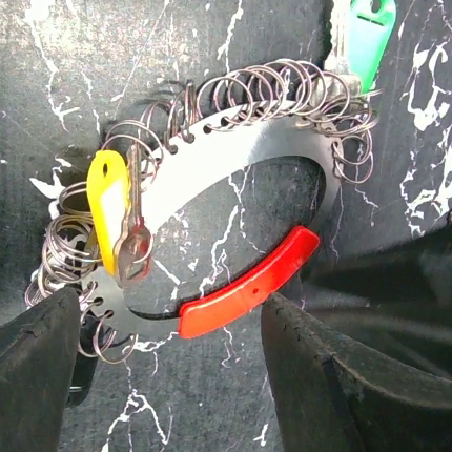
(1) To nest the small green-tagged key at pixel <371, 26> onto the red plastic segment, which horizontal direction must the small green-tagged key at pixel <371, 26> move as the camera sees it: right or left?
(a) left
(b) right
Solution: (a) left
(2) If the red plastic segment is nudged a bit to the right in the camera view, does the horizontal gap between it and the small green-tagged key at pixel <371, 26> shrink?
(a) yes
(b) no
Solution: (a) yes
